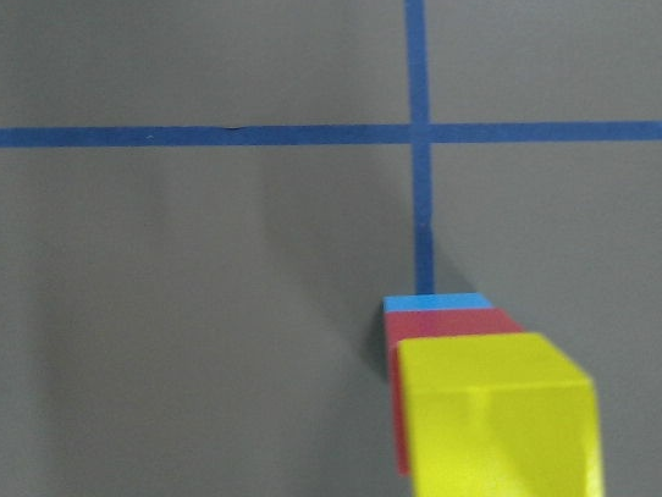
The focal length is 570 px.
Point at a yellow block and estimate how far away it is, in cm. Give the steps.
Location: (502, 412)
Opposite edges: (406, 421), (597, 413)
Span in the image = sqrt((597 - 406)^2 + (421 - 413)^2) = 191 px
True span: about 5.0 cm
Distance from the camera = focal length * true span / span in the image = 570 * 5.0 / 191 = 14.9 cm
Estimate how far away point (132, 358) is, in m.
0.295
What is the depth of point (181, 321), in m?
0.294
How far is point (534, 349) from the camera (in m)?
0.171
